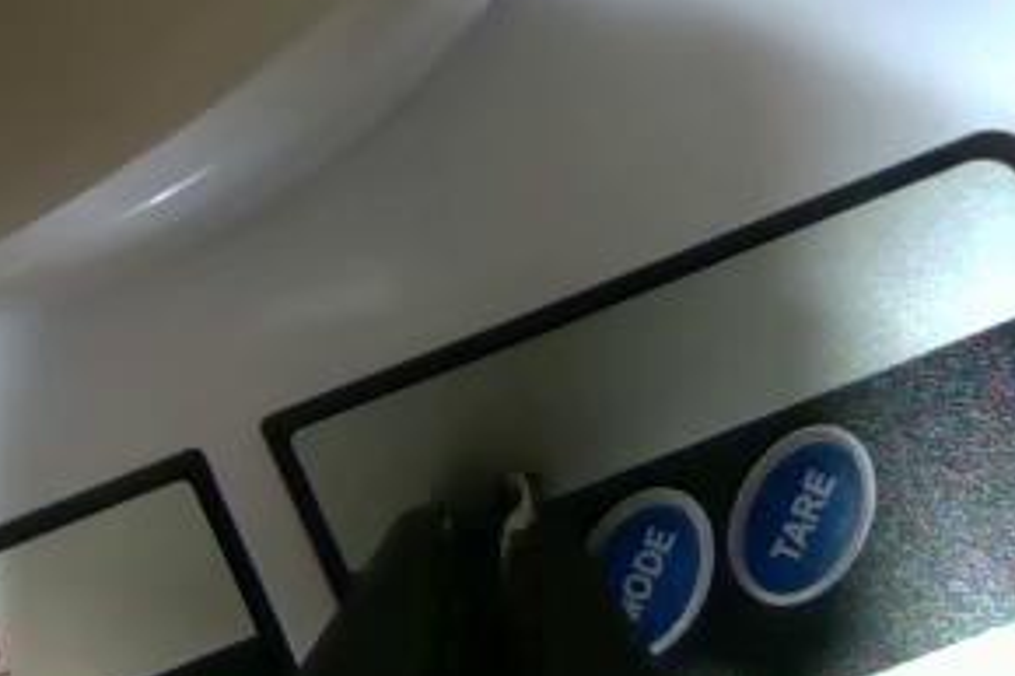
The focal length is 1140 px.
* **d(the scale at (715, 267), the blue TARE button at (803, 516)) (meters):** 0.02
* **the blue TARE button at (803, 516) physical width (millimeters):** 11
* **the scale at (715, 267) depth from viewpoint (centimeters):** 9
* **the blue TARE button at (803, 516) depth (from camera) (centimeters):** 9
